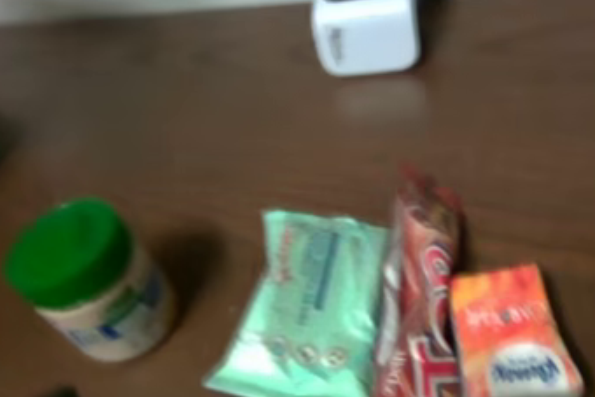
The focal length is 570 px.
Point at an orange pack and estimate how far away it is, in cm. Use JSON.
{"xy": [522, 380], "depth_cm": 25.1}
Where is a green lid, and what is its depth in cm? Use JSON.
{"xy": [72, 250], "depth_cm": 30.2}
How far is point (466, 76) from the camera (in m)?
0.463
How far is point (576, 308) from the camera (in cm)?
30.1
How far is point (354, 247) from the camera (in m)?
0.325
